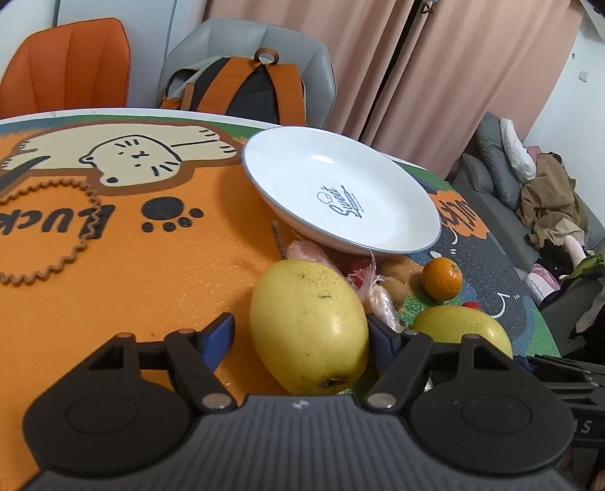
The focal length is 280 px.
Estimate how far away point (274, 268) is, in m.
0.143
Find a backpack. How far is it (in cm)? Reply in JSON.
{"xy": [246, 87], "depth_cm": 56.0}
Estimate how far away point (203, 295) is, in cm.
17.1
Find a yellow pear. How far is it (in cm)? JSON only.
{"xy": [308, 325], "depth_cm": 11.4}
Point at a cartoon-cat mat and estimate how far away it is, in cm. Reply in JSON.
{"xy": [114, 246], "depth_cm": 17.2}
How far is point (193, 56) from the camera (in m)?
0.564
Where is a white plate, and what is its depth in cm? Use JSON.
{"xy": [340, 189], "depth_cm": 30.0}
